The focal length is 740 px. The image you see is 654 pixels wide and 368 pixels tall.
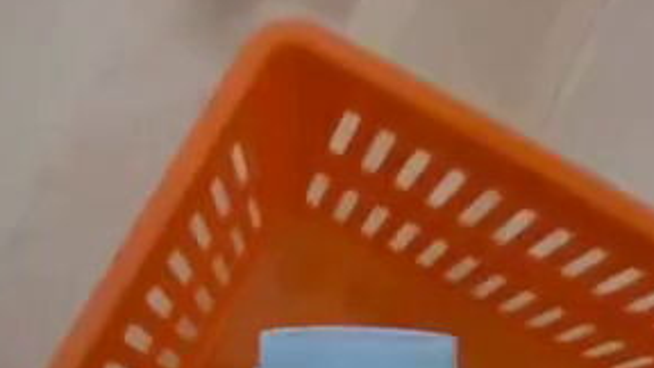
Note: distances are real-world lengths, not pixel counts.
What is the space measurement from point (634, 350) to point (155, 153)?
0.406ft

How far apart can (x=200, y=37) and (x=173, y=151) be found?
0.031m

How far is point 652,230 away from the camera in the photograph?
14.2 cm

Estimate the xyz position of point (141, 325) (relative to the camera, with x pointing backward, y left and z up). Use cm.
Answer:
(-13.8, 3.6, -2.7)

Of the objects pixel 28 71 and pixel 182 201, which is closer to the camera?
pixel 182 201

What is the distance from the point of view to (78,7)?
0.185m

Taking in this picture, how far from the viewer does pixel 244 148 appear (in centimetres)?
14.2

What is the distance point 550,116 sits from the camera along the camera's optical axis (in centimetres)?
21.2

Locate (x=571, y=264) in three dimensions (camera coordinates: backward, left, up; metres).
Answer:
(-0.154, -0.050, -0.017)

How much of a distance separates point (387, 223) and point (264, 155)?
35mm

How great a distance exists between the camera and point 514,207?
0.148m

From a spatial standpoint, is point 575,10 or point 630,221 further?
point 575,10

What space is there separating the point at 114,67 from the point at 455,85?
90 millimetres

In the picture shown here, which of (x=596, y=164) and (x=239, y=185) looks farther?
(x=596, y=164)

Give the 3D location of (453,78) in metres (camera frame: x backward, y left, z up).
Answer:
(-0.207, -0.034, 0.028)

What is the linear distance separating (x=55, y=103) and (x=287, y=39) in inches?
2.94

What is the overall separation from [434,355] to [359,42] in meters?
0.123

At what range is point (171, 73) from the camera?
0.187m

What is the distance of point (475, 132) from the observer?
13.9 cm

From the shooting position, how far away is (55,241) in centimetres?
17.1

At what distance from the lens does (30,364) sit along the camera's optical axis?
16.3 centimetres
